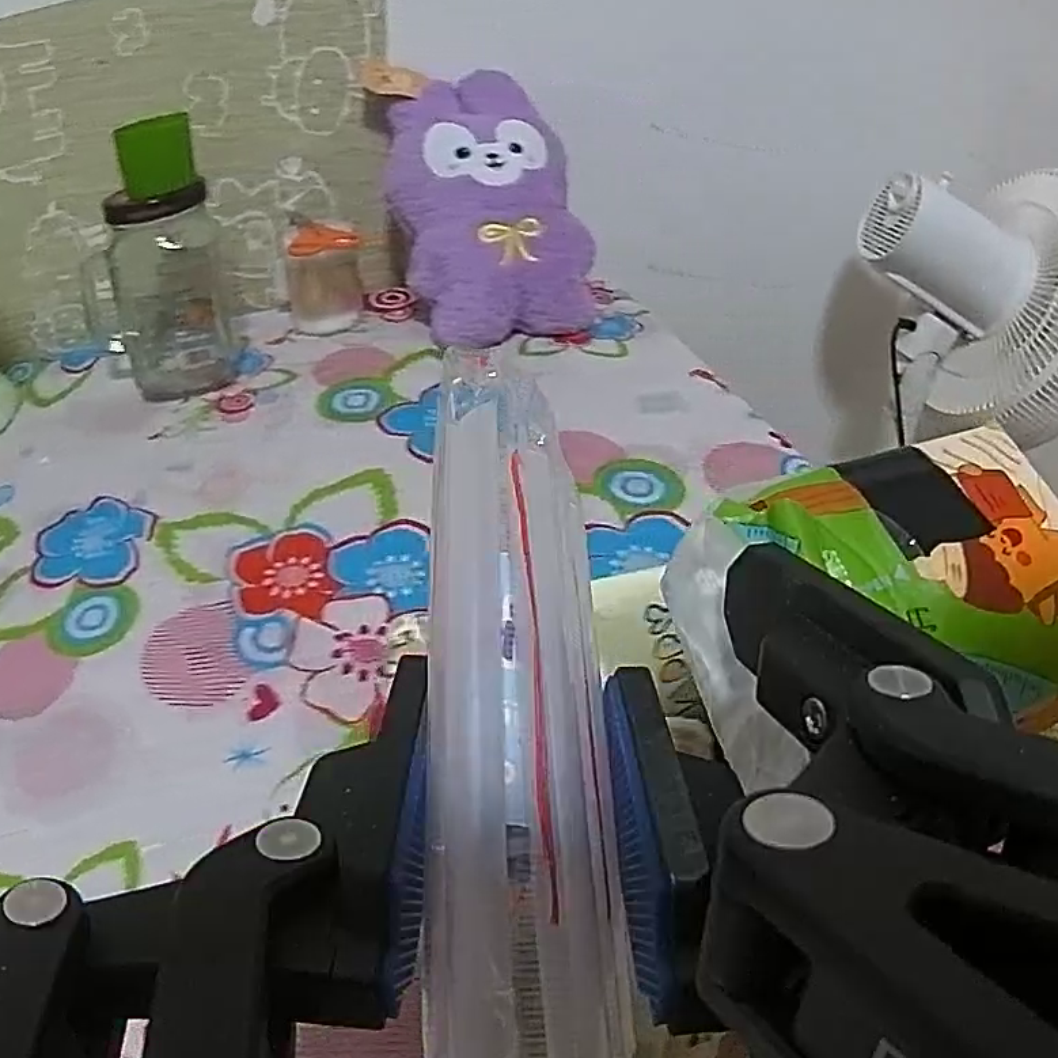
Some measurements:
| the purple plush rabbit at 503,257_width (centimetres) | 11.6 |
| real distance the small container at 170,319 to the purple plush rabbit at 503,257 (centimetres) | 22.5 |
